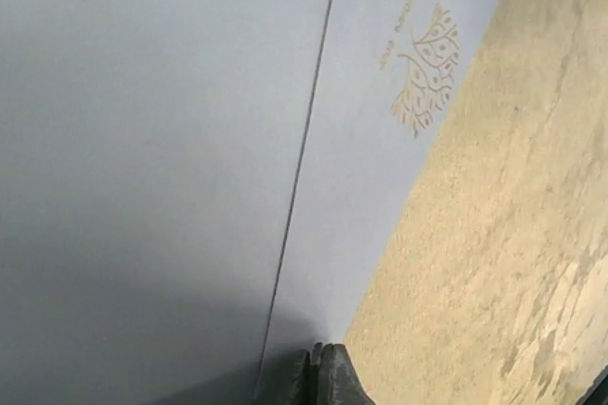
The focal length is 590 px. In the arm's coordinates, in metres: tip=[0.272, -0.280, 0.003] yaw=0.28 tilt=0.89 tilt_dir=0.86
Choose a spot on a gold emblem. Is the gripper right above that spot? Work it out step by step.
Gold emblem: pixel (434, 56)
Going straight down, the gripper lands at: (305, 347)
Offset right in the image: about 0.047 m
Offset up in the image: about 0.069 m
Image right, in the arm's axes = (cos(yaw), sin(yaw)) = (cos(0.28), sin(0.28)) = (0.961, 0.276)
Image up, in the arm's axes = (-sin(yaw), cos(yaw)) = (-0.276, 0.961)
Move = offset right * image right + offset up * image up = 0.047 * (0.961, 0.276) + 0.069 * (-0.276, 0.961) = (0.026, 0.079) m
Target = tip + move = (0.272, -0.280) + (0.026, 0.079) = (0.298, -0.201) m
Length of the move = sqrt(0.026^2 + 0.079^2) = 0.083 m
Lined up (within 0.02 m)? 0.083 >= 0.02, so no
